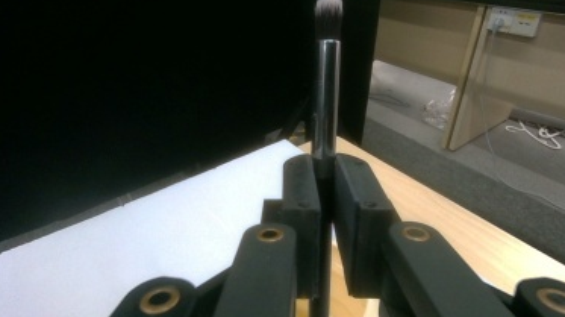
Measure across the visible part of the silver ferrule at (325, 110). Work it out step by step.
Real span ≈ 3.5 cm
Endpoints: (323, 176), (328, 40)
Apparent span = √((328 − 323)² + (176 − 40)²) = 136 px
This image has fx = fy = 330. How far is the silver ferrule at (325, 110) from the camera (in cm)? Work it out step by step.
Distance from the camera = focal length × real span ÷ apparent span = 330 × 3.5 ÷ 136 = 8.5 cm
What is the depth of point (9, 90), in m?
0.496
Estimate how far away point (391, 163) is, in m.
1.747
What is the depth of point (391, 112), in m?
2.107
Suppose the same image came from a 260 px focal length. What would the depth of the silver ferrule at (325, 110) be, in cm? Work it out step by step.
Distance from the camera = focal length × real span ÷ apparent span = 260 × 3.5 ÷ 136 = 6.7 cm
